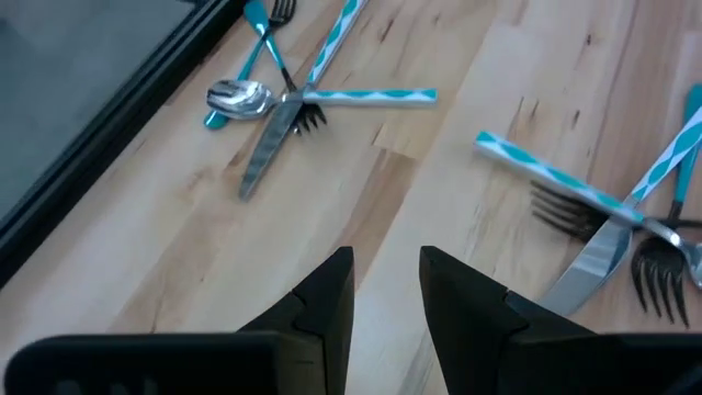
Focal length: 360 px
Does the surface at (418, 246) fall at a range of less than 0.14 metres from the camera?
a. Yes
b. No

b.

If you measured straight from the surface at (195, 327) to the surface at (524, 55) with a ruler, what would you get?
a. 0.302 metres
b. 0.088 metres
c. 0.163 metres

a.

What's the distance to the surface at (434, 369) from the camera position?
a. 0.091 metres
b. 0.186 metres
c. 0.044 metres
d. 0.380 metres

b.

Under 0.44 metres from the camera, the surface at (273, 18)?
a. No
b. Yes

b.

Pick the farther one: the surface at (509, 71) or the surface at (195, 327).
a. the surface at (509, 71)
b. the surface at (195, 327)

a.

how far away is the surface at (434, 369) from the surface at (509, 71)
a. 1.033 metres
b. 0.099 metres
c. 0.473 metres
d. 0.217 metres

d.

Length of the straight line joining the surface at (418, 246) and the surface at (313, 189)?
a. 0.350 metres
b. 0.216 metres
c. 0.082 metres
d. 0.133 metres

c.

